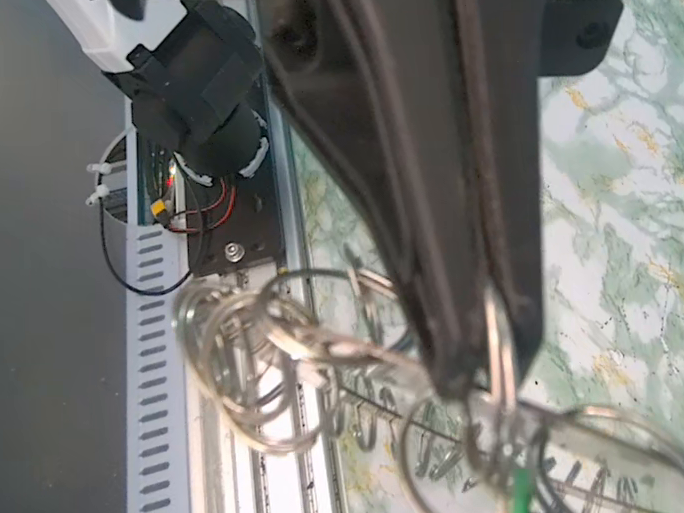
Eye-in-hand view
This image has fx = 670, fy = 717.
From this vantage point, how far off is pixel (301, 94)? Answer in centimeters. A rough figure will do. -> The depth is 11 cm.
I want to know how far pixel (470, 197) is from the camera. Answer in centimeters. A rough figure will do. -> Around 7 cm.
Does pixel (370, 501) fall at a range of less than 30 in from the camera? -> Yep
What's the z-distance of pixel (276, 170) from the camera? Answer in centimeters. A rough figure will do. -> About 55 cm.
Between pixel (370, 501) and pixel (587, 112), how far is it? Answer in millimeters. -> About 330 mm, straight-line.
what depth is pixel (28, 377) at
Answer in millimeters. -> Estimated at 535 mm.
